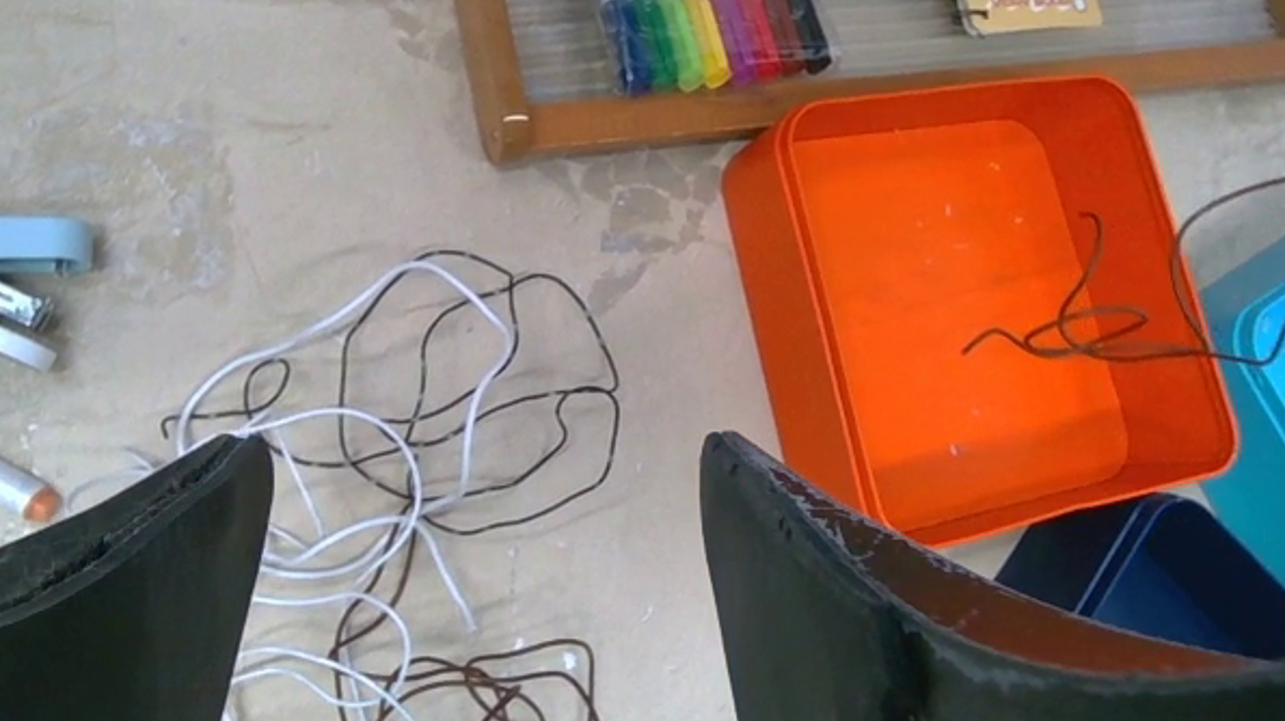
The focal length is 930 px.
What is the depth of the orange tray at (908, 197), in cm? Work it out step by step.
Real size ~ 19.6 cm
Edge pixels: (760, 356), (1169, 248)
Apparent size = sqrt((1169 - 760)**2 + (356 - 248)**2) = 423 px
Distance = focal length * real size / apparent size = 930 * 19.6 / 423 = 43.1 cm
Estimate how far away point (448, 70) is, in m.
0.406
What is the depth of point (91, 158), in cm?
36.2
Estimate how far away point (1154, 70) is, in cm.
47.3
